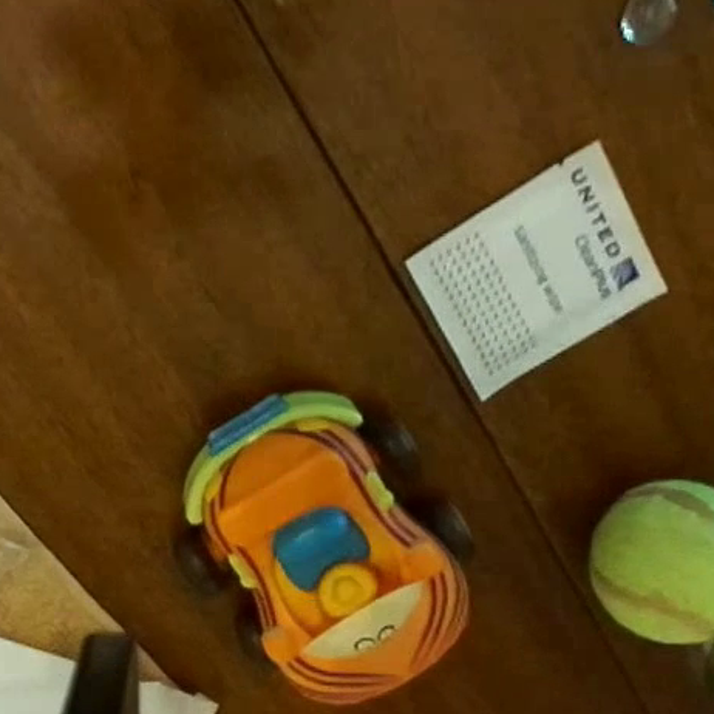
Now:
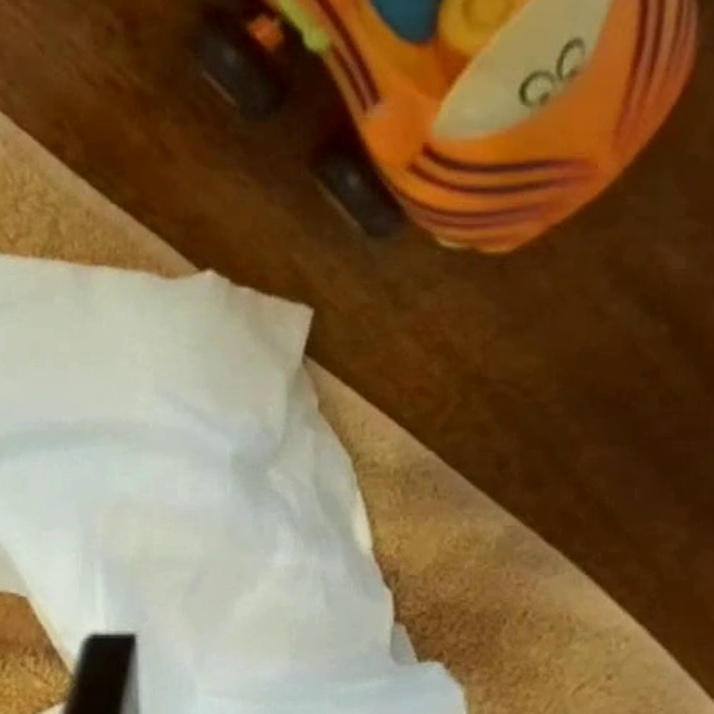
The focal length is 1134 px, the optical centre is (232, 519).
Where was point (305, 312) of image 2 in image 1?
[214, 704]
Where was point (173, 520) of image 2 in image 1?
out of view
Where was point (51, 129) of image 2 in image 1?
[78, 564]
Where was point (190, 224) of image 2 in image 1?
[152, 631]
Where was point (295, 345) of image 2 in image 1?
out of view
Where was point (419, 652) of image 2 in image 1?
out of view
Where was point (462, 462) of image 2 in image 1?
out of view
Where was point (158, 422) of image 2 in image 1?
out of view
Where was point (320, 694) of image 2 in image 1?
out of view
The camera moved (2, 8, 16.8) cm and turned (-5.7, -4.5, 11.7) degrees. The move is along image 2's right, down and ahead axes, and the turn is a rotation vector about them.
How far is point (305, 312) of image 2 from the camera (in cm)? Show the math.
Match in image 1: (214, 704)
Lens distortion: small
Corrected for the turn = (214, 704) rotated by (5.7, 4.5, -11.7) degrees = (329, 582)
Shift in y = 582 - 312 = 270 px
Pixels from centre = 582 - 519 = 63 px
Depth = (focal length * move down - pixels from centre * move ahead) / shift = (1134 * 8 - 63 * 16.8) / 270 = (9072 - 1058.4) / 270 = 8013.6 / 270 = 29.7 cm
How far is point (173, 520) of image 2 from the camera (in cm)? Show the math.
Match in image 1: out of view, so can't triangulate
Depth ~ 28.3 cm
